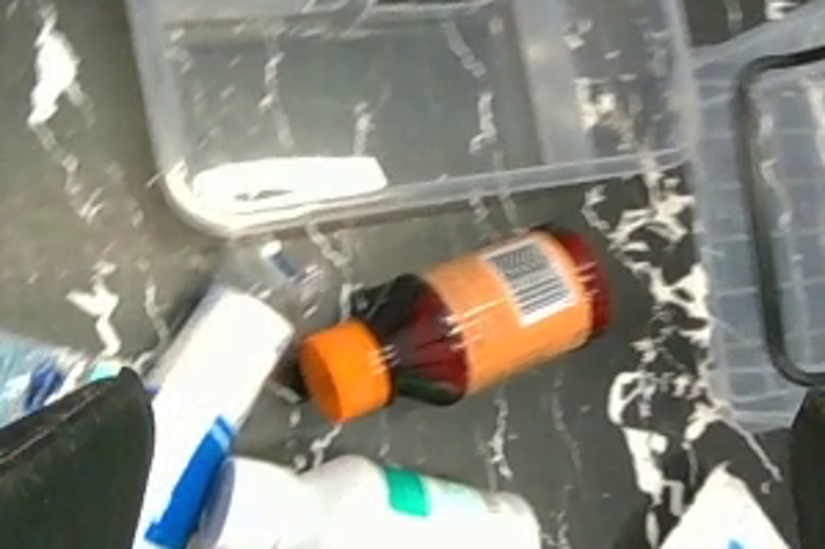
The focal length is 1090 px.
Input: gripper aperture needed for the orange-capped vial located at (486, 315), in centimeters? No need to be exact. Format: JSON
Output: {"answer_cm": 4}
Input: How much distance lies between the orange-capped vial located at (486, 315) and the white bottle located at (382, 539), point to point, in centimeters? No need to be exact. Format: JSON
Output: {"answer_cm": 7}
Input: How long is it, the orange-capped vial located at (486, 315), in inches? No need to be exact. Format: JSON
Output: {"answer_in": 4}
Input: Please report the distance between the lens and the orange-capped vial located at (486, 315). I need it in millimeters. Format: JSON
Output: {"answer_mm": 337}
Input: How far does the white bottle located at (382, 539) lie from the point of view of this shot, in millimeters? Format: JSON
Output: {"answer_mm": 315}
